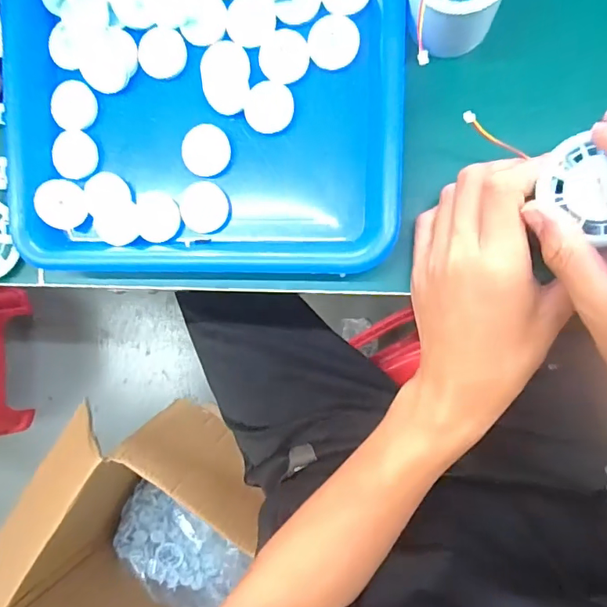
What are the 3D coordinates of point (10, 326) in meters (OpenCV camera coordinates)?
(-0.686, 0.058, 1.146)

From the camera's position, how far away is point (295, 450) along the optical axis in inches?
18.69

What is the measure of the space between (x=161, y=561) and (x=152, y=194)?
3.006 feet

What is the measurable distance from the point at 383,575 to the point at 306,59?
36.4 centimetres

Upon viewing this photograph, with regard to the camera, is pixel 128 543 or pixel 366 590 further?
pixel 128 543

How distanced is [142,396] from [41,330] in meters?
0.322

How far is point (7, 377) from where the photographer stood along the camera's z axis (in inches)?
44.21

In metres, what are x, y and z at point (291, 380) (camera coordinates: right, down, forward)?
(-0.014, 0.091, 0.559)

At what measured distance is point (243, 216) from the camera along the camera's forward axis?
13.02 inches

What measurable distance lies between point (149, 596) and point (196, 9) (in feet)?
3.456

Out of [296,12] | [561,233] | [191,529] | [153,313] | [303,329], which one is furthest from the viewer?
[153,313]

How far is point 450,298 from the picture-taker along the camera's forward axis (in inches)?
10.25

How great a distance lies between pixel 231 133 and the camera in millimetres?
325

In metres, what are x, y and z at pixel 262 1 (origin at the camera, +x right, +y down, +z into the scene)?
(-0.025, -0.187, 0.319)

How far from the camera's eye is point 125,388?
1.140 meters

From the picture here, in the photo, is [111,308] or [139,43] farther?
[111,308]

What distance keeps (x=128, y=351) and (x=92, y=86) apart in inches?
34.81

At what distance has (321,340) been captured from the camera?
57.4 cm

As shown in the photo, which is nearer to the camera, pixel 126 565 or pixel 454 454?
pixel 454 454

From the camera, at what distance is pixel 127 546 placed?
0.985 meters

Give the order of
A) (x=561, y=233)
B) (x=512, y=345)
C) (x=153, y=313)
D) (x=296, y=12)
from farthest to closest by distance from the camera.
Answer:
1. (x=153, y=313)
2. (x=296, y=12)
3. (x=512, y=345)
4. (x=561, y=233)

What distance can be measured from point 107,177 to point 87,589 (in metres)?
0.890

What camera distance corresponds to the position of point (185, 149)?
325 mm
